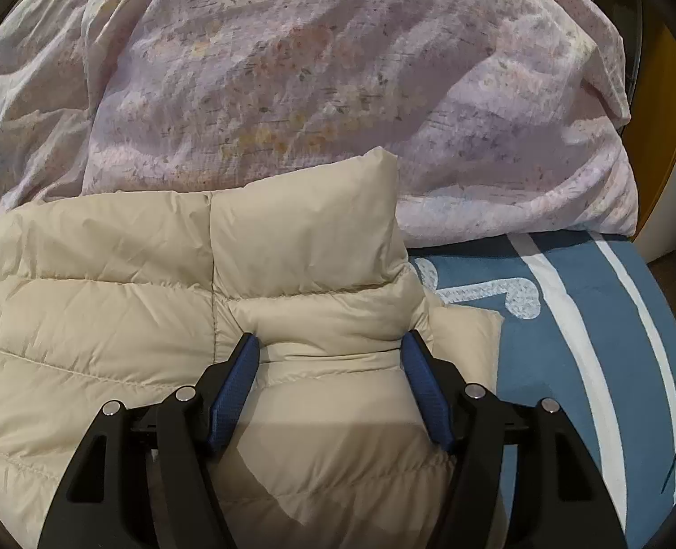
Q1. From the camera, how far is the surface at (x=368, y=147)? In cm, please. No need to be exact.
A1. Around 14 cm

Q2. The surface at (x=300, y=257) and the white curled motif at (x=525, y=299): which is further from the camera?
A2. The white curled motif at (x=525, y=299)

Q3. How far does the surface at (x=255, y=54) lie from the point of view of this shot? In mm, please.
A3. Around 97 mm

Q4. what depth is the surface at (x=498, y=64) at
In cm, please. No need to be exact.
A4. Around 9 cm

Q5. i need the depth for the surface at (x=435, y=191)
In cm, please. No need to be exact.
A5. Around 15 cm

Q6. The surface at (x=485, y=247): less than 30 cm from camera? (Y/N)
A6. Y

